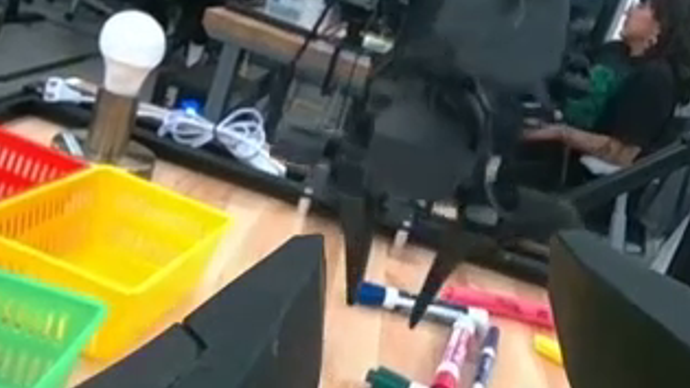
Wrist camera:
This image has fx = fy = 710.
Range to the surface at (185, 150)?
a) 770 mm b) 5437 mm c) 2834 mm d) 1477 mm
a)
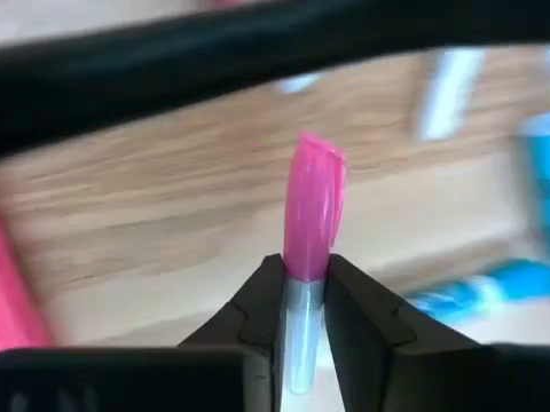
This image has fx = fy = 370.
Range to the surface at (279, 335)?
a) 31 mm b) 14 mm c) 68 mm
c)
